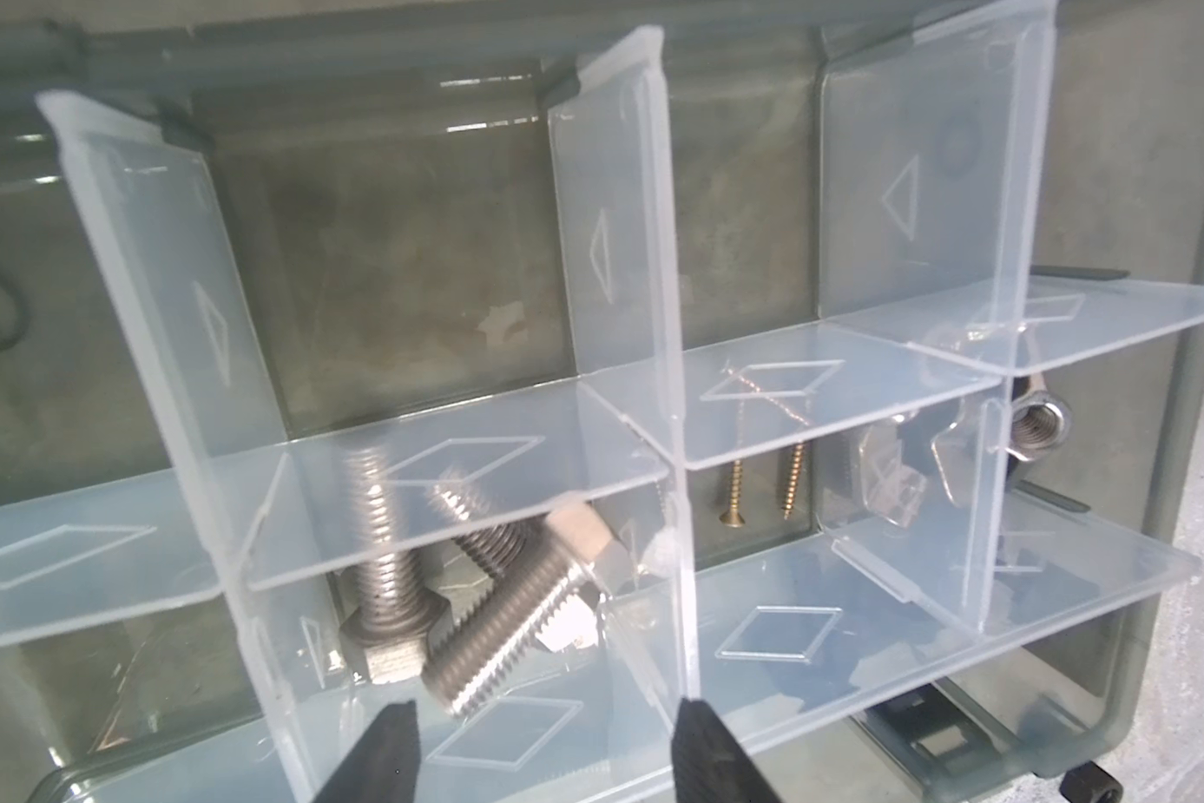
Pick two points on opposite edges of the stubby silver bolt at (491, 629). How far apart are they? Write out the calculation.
Actual size ≈ 5.4 cm
Edges: (425, 685), (609, 530)
Apparent size = √((609 - 425)² + (685 - 530)²) = 241 px
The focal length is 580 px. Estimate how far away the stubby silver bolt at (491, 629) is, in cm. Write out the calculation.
Distance from the camera = focal length · actual size / apparent size = 580 · 5.4 / 241 = 13.0 cm
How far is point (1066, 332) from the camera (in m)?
0.129
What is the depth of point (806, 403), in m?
0.116
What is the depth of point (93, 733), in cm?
14.3
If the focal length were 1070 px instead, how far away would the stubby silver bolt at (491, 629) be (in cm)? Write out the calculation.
Distance from the camera = focal length · actual size / apparent size = 1070 · 5.4 / 241 = 24.0 cm
